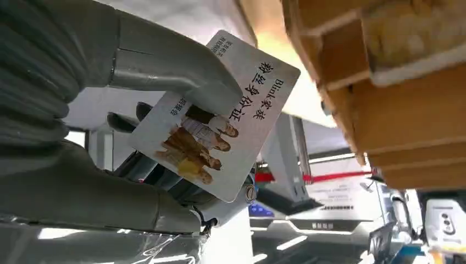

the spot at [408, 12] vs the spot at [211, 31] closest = spot at [408, 12]
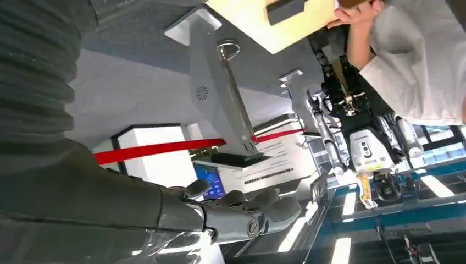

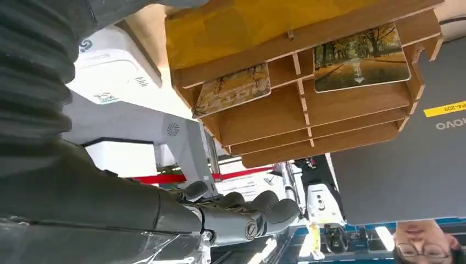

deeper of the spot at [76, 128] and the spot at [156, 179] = spot at [76, 128]
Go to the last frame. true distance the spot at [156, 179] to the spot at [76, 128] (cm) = 196.7
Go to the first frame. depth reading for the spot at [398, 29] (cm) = 6.0
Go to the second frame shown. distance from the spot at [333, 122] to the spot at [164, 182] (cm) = 241.6
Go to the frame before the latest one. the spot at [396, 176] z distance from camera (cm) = 192.0
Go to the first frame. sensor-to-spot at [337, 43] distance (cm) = 12.3
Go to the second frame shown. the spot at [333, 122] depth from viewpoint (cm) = 214.9
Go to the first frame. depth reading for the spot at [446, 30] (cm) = 5.0
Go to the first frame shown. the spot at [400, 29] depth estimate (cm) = 5.9
